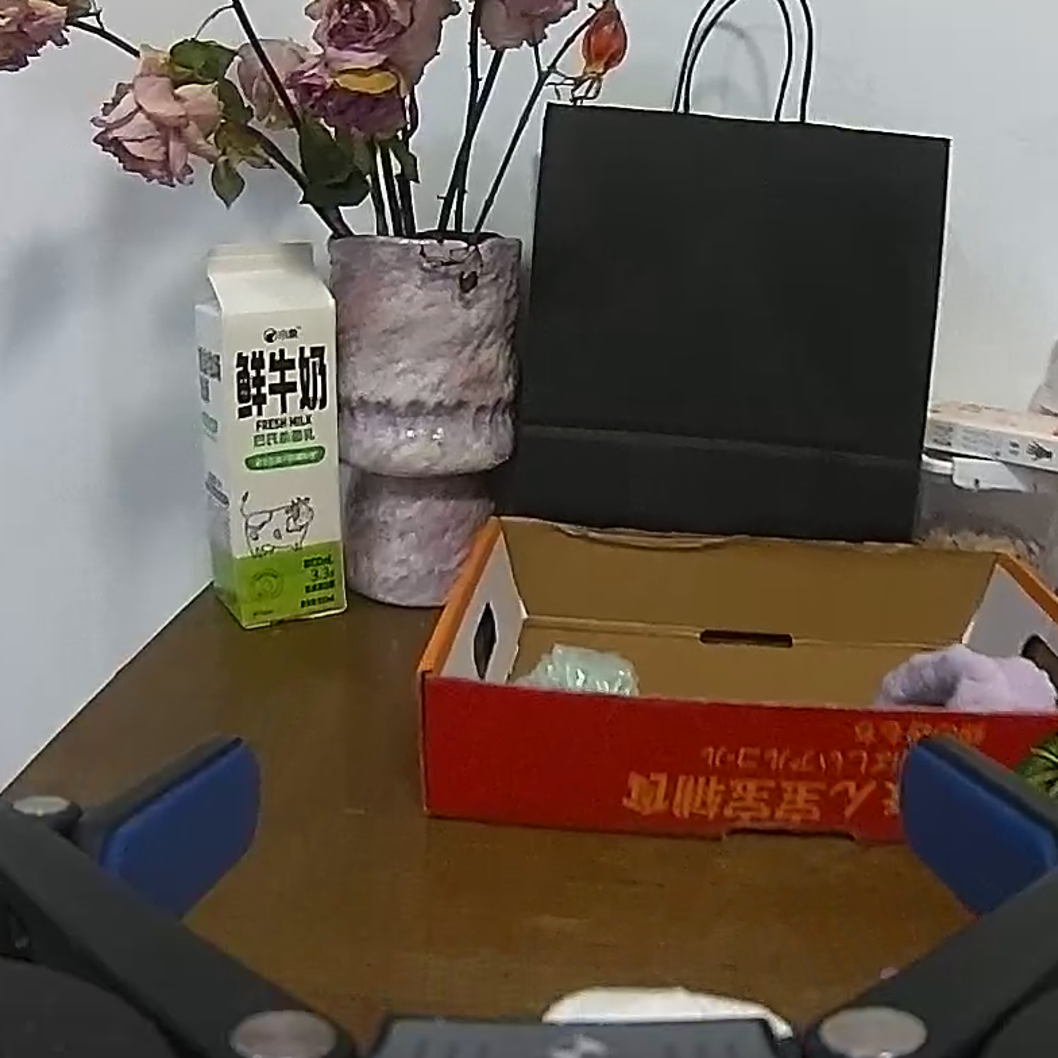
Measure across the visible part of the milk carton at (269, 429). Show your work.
Real span ≈ 23.7 cm
Edge pixels: (263, 245), (276, 625)
Apparent span = sqrt((276 - 263)^2 + (625 - 245)^2) = 380 px
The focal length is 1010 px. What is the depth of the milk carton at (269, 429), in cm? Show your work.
Distance from the camera = focal length * real span / apparent span = 1010 * 23.7 / 380 = 63.0 cm
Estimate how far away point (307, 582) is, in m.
0.618
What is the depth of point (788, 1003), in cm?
32.0
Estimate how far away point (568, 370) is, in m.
0.614
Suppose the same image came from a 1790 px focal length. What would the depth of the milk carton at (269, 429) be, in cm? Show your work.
Distance from the camera = focal length * real span / apparent span = 1790 * 23.7 / 380 = 111.6 cm
